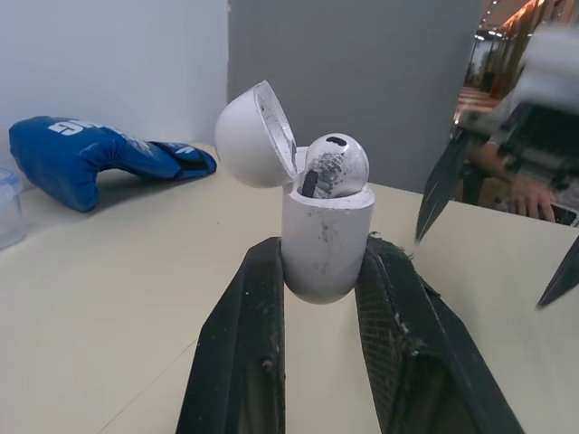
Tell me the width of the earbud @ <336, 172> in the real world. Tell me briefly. The width of the earbud @ <336, 172> is 1.3 cm.
